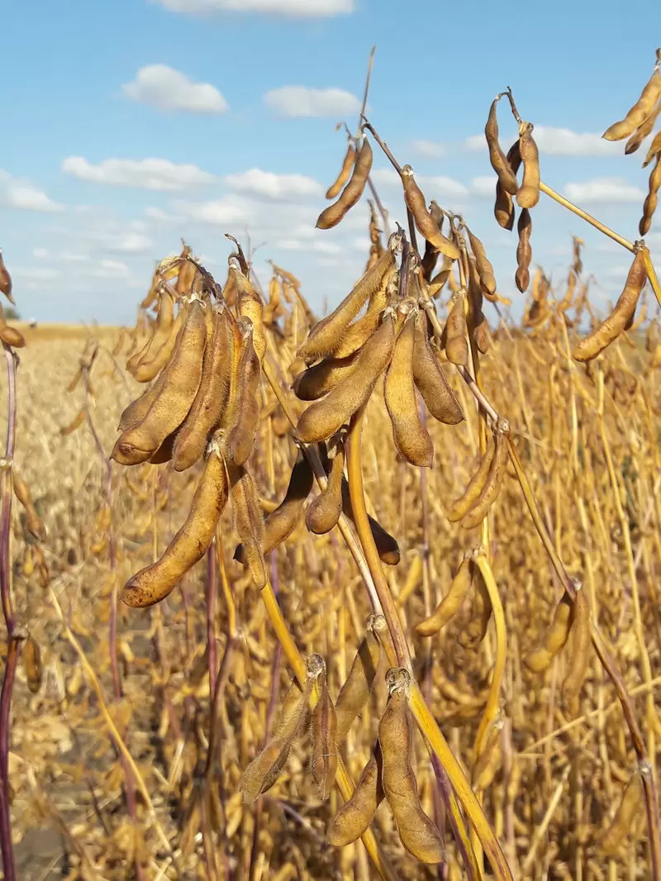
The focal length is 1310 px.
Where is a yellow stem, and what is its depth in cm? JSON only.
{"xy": [500, 654], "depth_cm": 46.7}
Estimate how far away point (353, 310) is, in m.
0.355
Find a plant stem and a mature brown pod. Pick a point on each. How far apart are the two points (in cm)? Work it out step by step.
Plant stem: at (370, 542), depth ~ 35.3 cm
Mature brown pod: at (404, 773), depth ~ 35.2 cm
Offset in the image plane ~ 6.3 cm
Depth offset = 35.3 - 35.2 = 0.1 cm
Total distance = sqrt(offset in the image plane**2 + depth offset**2) = sqrt(6.3**2 + 0.1**2) = 6.3 cm
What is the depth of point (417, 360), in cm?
35.2
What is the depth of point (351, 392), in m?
0.341
